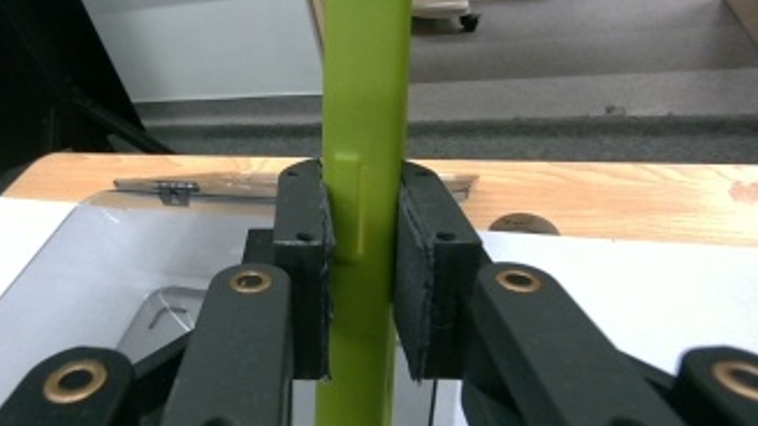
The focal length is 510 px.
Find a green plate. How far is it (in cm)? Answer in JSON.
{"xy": [372, 68], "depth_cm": 8.3}
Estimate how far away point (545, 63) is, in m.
1.581
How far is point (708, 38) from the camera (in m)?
1.485
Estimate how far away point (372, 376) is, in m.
0.097
